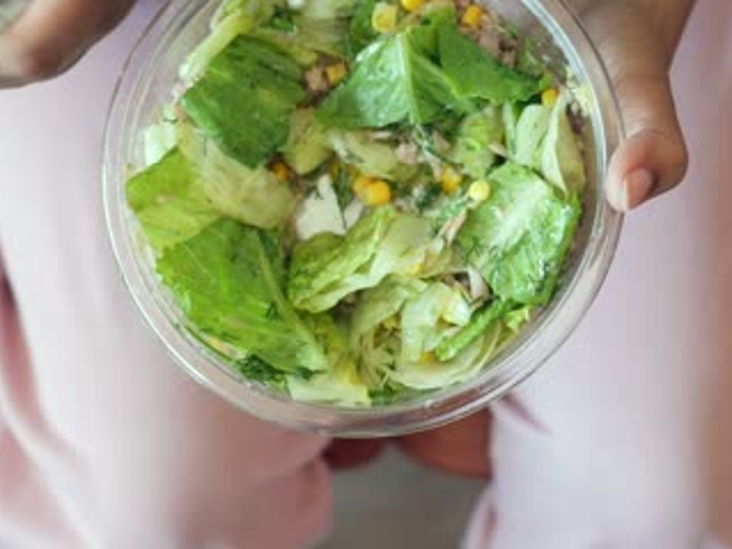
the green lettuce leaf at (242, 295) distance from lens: 65.6cm
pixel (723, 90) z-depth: 77.6cm
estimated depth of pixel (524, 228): 65.6cm
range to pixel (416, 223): 66.3cm
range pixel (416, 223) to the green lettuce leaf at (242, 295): 6.1cm
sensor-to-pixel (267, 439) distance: 79.6cm
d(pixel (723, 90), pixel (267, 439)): 22.0cm
